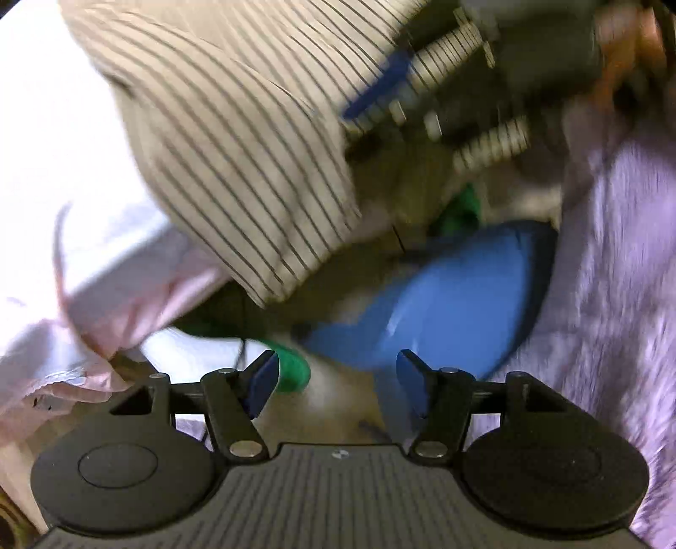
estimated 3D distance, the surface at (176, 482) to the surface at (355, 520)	34 mm
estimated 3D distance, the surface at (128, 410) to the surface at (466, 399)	97 mm
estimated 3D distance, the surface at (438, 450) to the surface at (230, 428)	48 mm
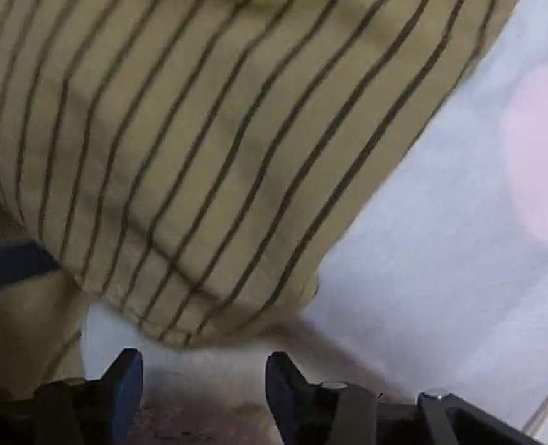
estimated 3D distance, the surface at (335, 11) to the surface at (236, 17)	36 mm
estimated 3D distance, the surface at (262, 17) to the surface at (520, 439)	146 mm
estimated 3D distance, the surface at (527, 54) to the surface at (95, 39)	186 mm
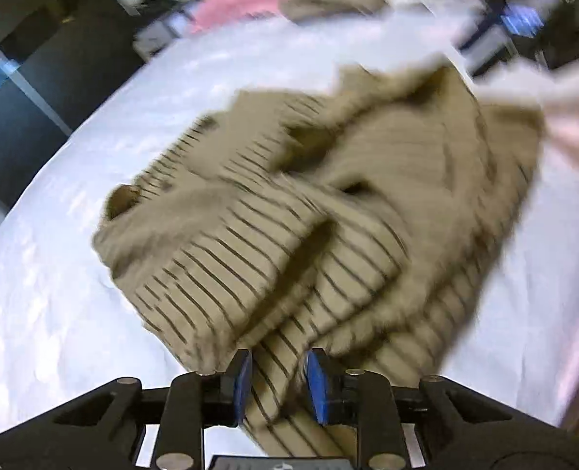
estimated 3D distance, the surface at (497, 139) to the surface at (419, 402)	231 mm
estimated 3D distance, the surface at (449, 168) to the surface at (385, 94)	100 mm
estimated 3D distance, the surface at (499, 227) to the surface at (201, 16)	1313 mm
